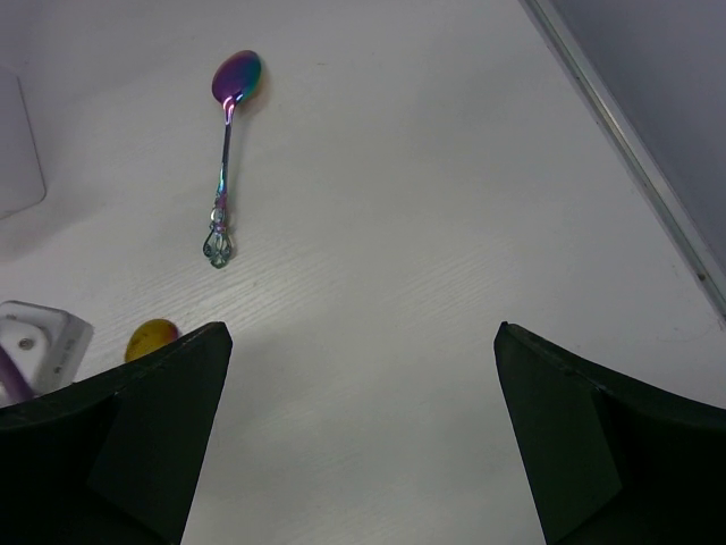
Determine if the rainbow spoon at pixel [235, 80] is positioned left of the end effector.
yes
What depth does the camera see the rainbow spoon at?
about 38.3 cm
